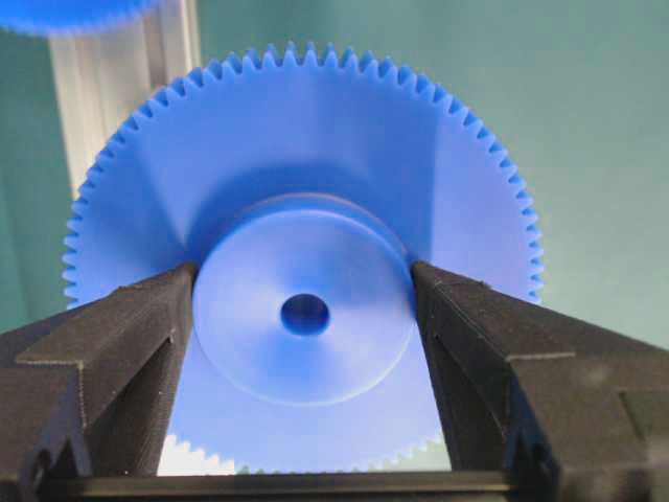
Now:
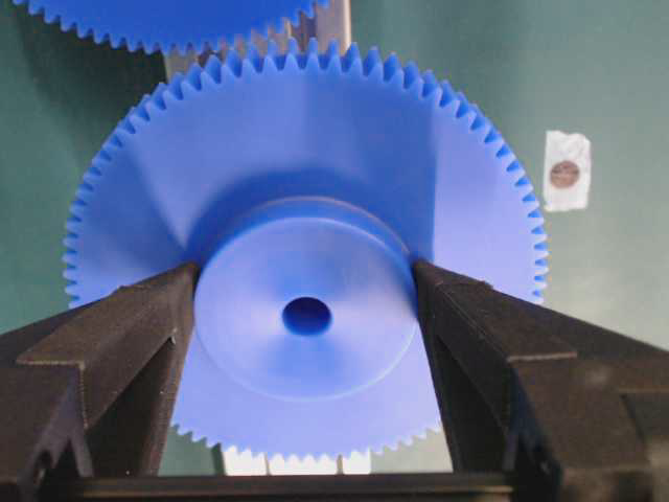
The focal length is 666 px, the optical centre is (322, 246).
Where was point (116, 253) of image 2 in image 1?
moved
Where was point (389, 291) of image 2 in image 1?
moved
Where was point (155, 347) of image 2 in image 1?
on the gripper
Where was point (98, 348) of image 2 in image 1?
on the gripper
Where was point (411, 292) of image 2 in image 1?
moved
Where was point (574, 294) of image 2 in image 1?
hidden
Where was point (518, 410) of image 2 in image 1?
on the gripper
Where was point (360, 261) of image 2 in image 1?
moved
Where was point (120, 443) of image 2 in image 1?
on the gripper
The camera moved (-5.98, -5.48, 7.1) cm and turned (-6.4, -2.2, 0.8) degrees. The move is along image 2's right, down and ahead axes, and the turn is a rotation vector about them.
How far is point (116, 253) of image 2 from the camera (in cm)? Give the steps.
Match in image 1: it moved, so can't triangulate
Depth by eye ≈ 16.6 cm
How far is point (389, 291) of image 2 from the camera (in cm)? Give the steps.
Match in image 1: it moved, so can't triangulate
Depth by eye ≈ 15.0 cm
